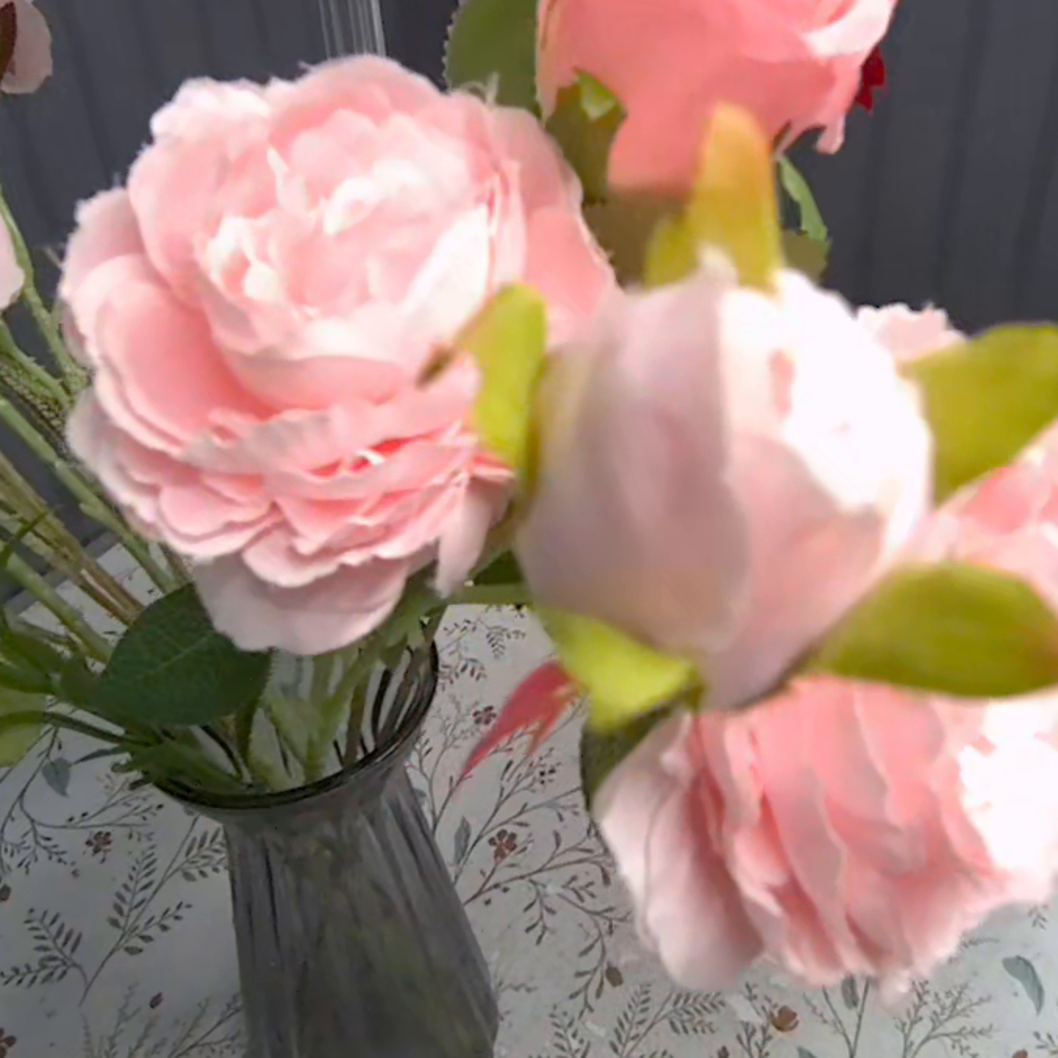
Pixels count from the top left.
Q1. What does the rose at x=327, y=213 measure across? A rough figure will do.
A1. ~5 centimetres

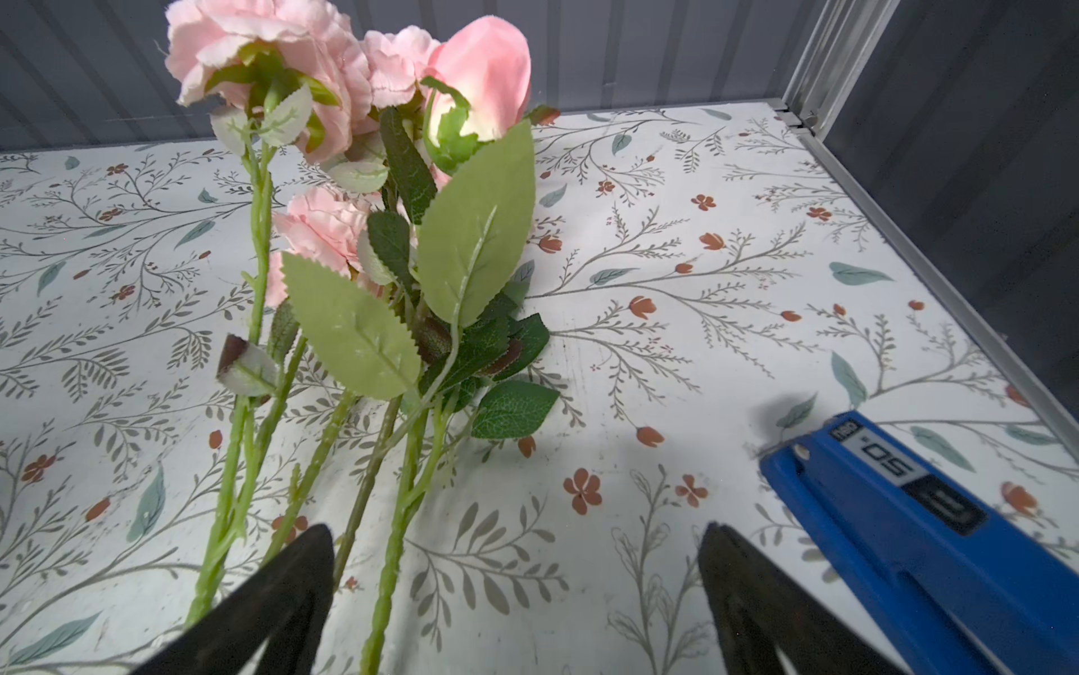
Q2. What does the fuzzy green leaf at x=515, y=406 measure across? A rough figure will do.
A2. ~3 centimetres

